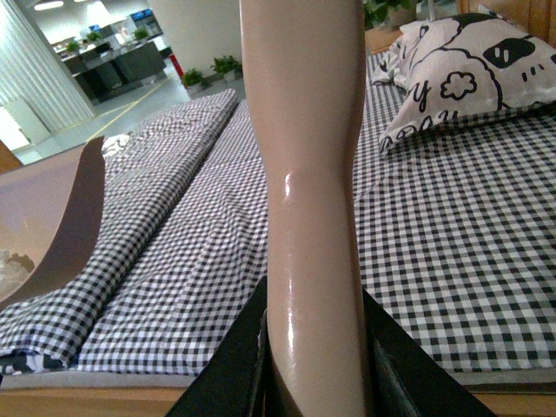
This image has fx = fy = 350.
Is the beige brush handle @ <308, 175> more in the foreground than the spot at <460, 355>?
yes
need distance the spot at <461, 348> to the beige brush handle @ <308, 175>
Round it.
17 in
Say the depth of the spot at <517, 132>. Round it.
28 in
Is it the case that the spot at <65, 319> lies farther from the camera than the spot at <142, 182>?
no
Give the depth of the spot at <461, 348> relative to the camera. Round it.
17 in
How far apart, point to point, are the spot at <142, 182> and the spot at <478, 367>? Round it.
39 in
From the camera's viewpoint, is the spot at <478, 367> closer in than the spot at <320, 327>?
no
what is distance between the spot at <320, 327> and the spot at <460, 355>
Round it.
17 in
